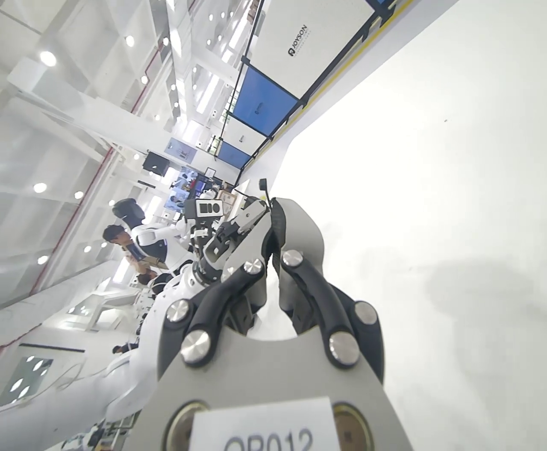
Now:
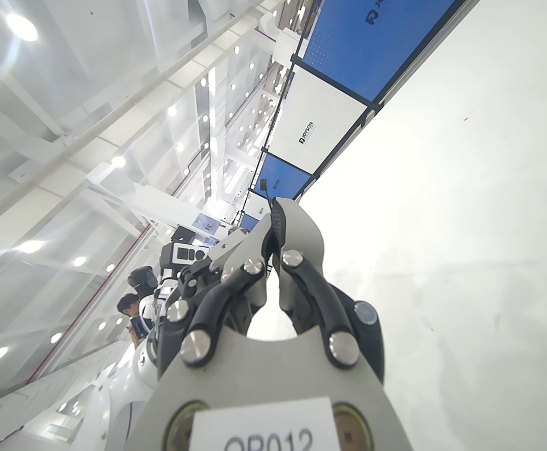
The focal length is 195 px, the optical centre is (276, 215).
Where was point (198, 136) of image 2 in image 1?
[153, 24]
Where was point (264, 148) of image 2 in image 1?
[245, 58]
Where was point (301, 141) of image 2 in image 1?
[290, 52]
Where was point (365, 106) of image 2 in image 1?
[372, 10]
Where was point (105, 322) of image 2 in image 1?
[89, 245]
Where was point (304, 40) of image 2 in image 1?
out of view
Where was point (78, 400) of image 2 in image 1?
[84, 305]
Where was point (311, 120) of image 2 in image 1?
[305, 23]
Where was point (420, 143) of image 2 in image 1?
[407, 131]
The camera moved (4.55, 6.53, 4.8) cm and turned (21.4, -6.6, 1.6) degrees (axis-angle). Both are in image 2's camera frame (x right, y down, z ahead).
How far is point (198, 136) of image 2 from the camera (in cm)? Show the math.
Match in image 1: (153, 24)
Lens distortion: too large to triangulate
Depth ≈ 572.8 cm
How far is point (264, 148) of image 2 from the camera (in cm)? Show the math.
Match in image 1: (245, 58)
Lens distortion: small
Without the rotation = (245, 58) rotated by (-21.4, 6.6, -1.6) degrees = (269, 155)
Parallax in y = 155 - 148 = 7 px, too small to triangulate
Depth ≈ 319.7 cm
